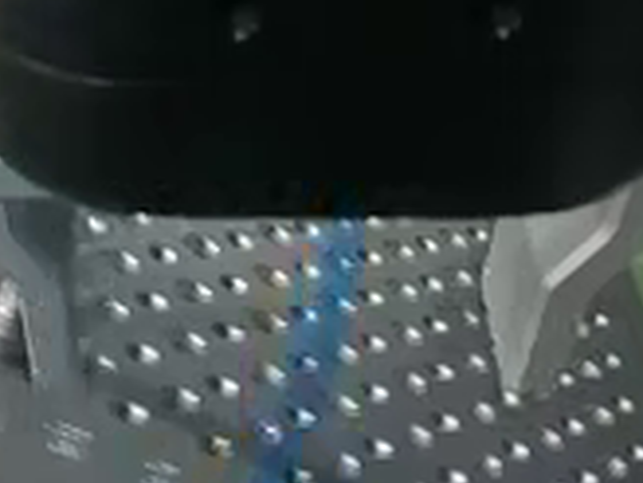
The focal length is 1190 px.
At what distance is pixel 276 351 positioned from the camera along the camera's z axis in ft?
0.950

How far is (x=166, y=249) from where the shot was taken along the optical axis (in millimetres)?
301

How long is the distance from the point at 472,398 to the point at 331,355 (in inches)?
1.63

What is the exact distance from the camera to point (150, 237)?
301mm

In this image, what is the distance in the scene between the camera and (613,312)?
390 mm

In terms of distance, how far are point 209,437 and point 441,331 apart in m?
0.100

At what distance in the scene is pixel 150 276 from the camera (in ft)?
0.948

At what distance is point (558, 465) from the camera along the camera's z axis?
1.016ft

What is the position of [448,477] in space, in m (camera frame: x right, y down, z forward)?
(0.030, 0.056, 0.287)

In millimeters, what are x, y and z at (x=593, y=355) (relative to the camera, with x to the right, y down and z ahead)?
(80, 34, 362)

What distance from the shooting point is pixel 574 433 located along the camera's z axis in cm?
32.4

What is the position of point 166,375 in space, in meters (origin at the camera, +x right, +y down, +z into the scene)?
(-0.035, 0.030, 0.264)

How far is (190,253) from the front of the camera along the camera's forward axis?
0.304m

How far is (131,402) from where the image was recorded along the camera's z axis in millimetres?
252
